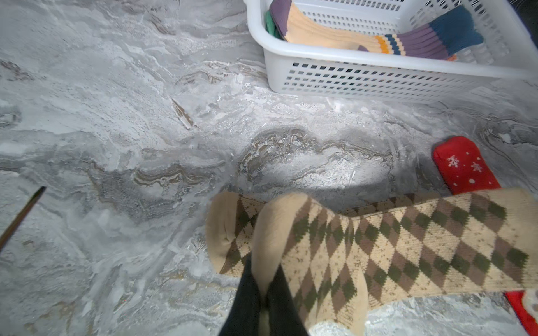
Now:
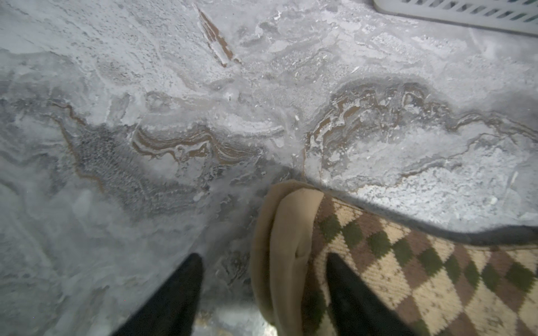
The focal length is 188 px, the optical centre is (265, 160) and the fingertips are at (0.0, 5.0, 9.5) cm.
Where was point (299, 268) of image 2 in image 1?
[228, 237]
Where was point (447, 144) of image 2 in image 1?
[316, 160]
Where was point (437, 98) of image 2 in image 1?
[310, 135]
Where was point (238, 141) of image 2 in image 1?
[198, 171]
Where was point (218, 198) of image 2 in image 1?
[187, 204]
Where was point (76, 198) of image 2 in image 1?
[99, 215]
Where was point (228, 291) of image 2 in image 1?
[195, 256]
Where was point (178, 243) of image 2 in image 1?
[164, 233]
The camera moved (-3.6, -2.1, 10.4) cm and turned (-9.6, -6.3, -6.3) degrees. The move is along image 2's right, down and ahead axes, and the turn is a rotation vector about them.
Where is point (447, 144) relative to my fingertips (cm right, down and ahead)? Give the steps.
Same point in image 1: (316, 160)
Lens distortion: small
Corrected for the turn = (316, 160) rotated by (9.6, 6.3, 6.3) degrees = (341, 135)
Disparity in x = 341 - 447 = -106 px
Pixels from centre = 341 - 265 = 76 px
Depth = (focal length * move right - pixels from centre * move ahead) / disparity = (188 * (-3.6) - 76 * 10.4) / (-106) = (-676.8 - 790.4) / (-106) = -1467.2 / (-106) = 13.8 cm
Right of the camera ≈ 13.4 cm
Down from the camera ≈ -1.0 cm
From the fingertips = (right, down, depth) - fingertips = (13.4, -1.0, 13.8) - (0.0, 5.0, 9.5) = (13.4, -6.0, 4.3) cm
Would closing now pinch that exact spot? no
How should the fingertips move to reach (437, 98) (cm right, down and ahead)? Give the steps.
Same point in image 1: (310, 135)
Lens distortion: small
Corrected for the turn = (310, 135) rotated by (9.6, 6.3, 6.3) degrees = (339, 107)
Disparity in x = 339 - 437 = -98 px
Pixels from centre = 339 - 265 = 74 px
Depth = (focal length * move right - pixels from centre * move ahead) / disparity = (188 * (-3.6) - 74 * 10.4) / (-98) = (-676.8 - 769.6) / (-98) = -1446.4 / (-98) = 14.8 cm
Right of the camera ≈ 13.6 cm
Down from the camera ≈ -4.6 cm
From the fingertips = (right, down, depth) - fingertips = (13.6, -4.6, 14.8) - (0.0, 5.0, 9.5) = (13.6, -9.6, 5.3) cm
Would closing now pinch that exact spot? no
